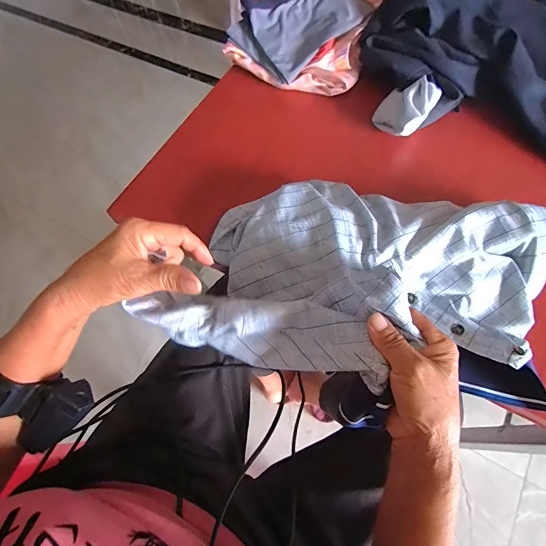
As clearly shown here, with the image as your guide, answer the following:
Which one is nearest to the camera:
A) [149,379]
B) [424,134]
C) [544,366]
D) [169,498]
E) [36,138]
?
[169,498]

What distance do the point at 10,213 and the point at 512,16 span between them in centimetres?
140.5

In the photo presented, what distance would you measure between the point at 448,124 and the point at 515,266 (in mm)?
254

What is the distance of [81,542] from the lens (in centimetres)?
23.0

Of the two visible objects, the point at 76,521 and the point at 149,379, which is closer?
the point at 76,521

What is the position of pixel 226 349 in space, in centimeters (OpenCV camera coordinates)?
(-4.8, 7.8, 35.3)

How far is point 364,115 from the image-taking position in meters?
0.537

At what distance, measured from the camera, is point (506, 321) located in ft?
1.224

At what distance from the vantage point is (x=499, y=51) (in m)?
0.487

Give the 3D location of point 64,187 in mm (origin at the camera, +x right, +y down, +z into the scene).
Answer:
(-761, -313, 1292)

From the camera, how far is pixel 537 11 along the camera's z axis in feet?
1.577

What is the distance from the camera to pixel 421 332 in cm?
28.4

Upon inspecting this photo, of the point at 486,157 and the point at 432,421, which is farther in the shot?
the point at 486,157

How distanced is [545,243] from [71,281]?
0.479 meters

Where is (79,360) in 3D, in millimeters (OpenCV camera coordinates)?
(-505, 229, 914)

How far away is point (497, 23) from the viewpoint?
0.493m

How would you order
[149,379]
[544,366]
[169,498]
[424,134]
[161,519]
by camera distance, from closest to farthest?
1. [161,519]
2. [169,498]
3. [544,366]
4. [149,379]
5. [424,134]

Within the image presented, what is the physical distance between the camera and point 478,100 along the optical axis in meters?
0.519

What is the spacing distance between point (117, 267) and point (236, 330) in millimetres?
118

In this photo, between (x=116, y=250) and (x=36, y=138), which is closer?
(x=116, y=250)

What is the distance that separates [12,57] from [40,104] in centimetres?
30.7

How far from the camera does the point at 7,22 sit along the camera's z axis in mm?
1732

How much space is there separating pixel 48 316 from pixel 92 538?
6.47 inches
